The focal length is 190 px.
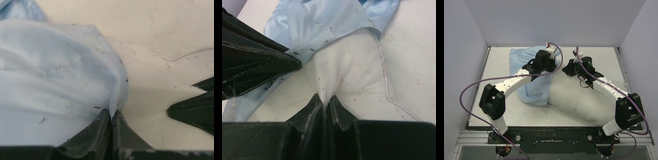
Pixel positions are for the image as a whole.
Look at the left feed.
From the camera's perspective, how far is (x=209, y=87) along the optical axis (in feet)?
0.471

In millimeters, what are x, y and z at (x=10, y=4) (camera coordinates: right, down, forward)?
(-160, -127, 339)

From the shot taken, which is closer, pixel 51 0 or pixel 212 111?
pixel 212 111

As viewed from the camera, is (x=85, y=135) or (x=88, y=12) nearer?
(x=85, y=135)

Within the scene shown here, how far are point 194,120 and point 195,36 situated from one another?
0.285 m

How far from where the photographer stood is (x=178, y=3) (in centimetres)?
39.5

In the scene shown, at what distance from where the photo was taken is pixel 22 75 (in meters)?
0.213

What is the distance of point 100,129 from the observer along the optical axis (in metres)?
0.101

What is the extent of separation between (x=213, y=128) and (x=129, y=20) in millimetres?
274

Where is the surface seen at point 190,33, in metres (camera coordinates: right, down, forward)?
(0.168, -0.094, 0.384)

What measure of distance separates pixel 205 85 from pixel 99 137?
0.103m

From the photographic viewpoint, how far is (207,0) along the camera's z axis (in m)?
0.407

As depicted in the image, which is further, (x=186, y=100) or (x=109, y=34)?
(x=109, y=34)

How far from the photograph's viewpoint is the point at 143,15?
37.7cm

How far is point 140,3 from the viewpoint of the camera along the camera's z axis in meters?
0.382

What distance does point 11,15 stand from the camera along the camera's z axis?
333 millimetres

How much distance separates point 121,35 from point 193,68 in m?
0.156
